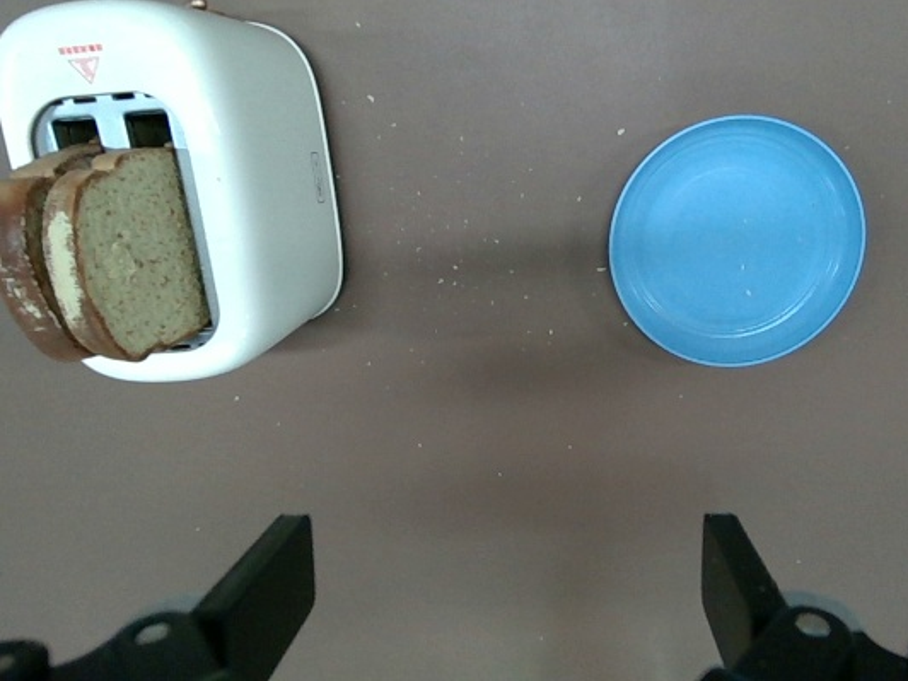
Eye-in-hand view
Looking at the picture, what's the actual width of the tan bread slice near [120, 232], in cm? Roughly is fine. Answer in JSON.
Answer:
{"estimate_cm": 8}
